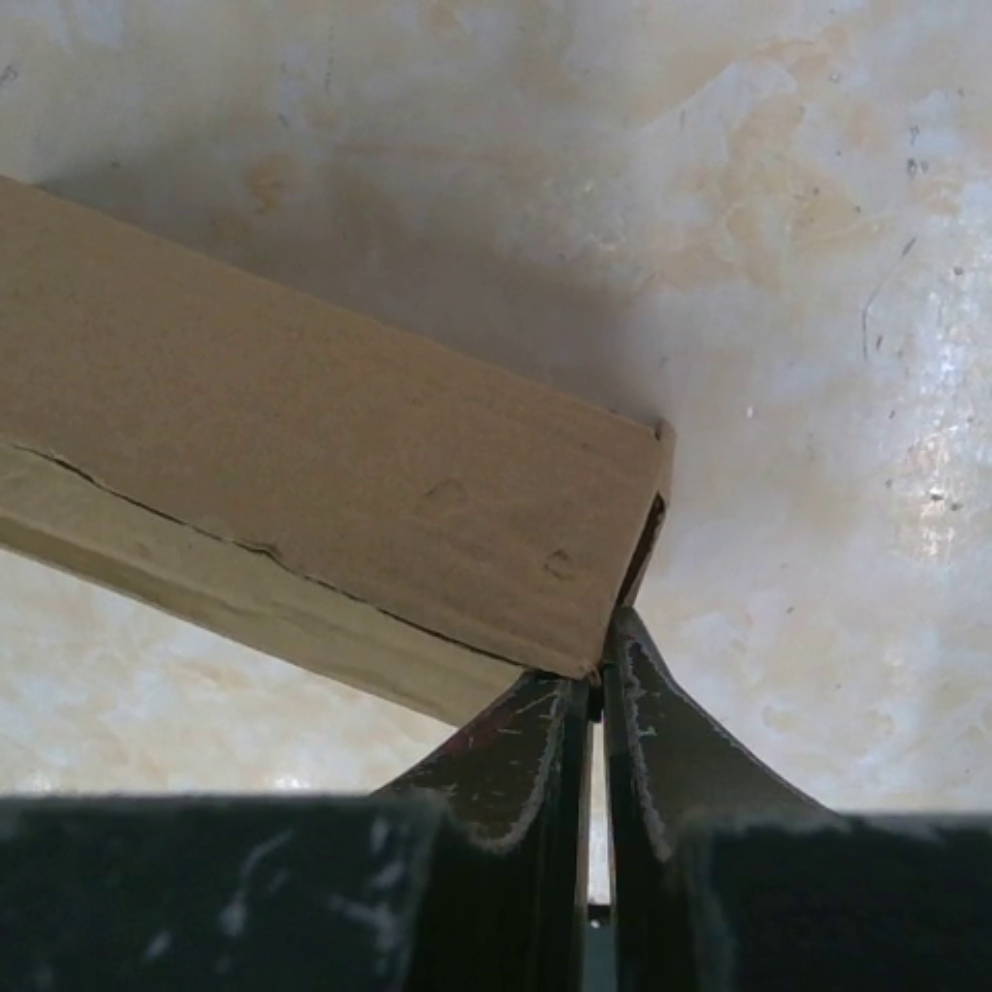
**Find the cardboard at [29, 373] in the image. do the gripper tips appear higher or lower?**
lower

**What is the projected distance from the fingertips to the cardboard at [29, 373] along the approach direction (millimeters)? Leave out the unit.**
15

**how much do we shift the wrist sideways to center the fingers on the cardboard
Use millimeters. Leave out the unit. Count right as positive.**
-80

